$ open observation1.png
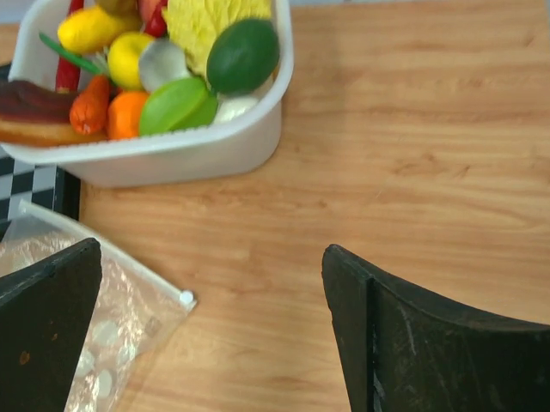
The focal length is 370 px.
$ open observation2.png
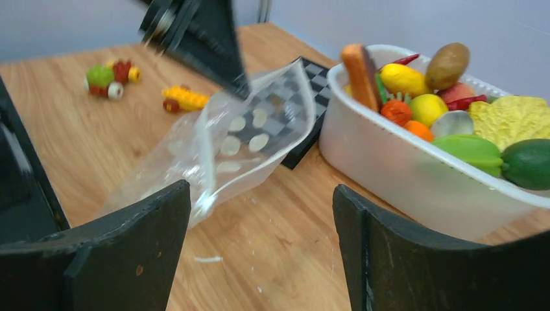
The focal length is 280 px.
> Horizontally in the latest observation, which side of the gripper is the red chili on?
right
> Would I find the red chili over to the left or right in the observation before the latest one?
left
